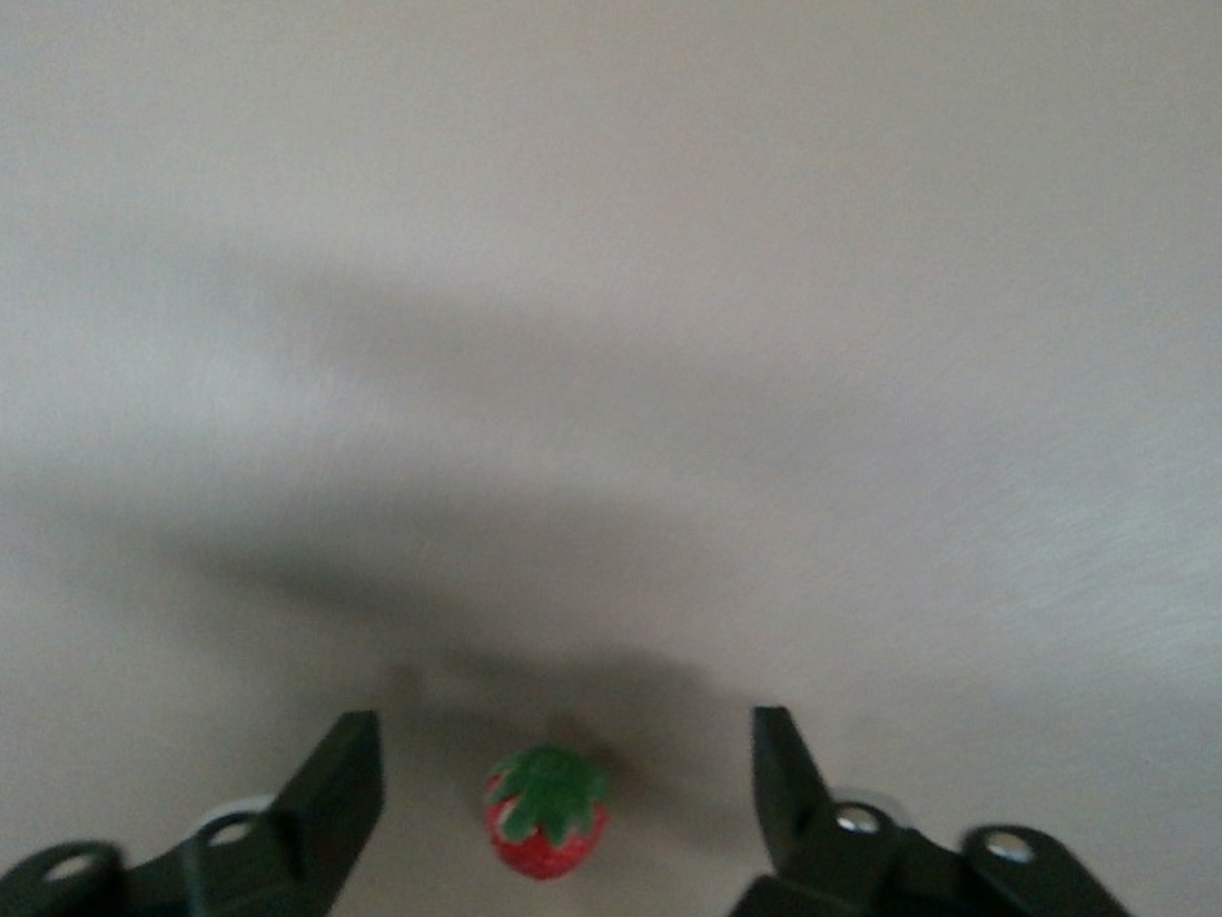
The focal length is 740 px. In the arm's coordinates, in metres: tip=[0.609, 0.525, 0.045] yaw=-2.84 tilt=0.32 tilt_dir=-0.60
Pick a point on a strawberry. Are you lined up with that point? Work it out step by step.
Strawberry: pixel (547, 812)
Spot straight below the gripper: (603, 699)
Offset right in the image ≈ -0.009 m
Offset up in the image ≈ -0.023 m
Image right, in the arm's axes = (cos(yaw), sin(yaw)) = (cos(-2.84), sin(-2.84)) = (-0.955, -0.297)
Image up, in the arm's axes = (-sin(yaw), cos(yaw)) = (0.297, -0.955)
Move = offset right · image right + offset up · image up = -0.009 · (-0.955, -0.297) + (-0.023) · (0.297, -0.955) = (0.002, 0.025) m
Goal = tip + move = (0.609, 0.525) + (0.002, 0.025) = (0.611, 0.550) m
Distance to move = √(0.002² + 0.025²) = 0.025 m
Lined up (within 0.02 m)? 0.025 ≥ 0.02, so no
